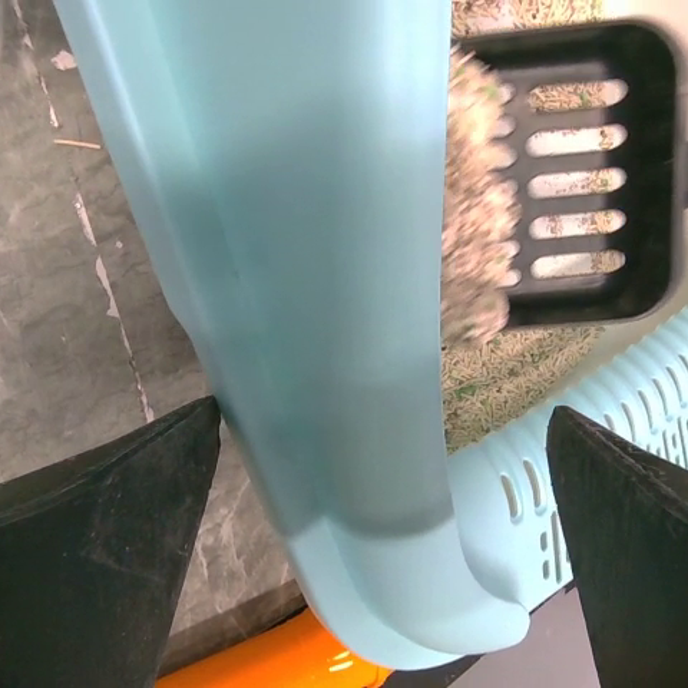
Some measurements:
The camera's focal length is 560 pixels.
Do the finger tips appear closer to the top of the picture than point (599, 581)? Yes
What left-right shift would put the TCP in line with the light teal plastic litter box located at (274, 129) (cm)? Left: 1.9 centimetres
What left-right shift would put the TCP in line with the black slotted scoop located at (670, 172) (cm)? Right: 9.6 centimetres
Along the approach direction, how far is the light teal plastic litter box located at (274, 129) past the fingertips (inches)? 0.7 inches
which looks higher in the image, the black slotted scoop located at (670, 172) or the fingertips The black slotted scoop located at (670, 172)
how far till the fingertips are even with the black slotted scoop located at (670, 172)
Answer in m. 0.089 metres
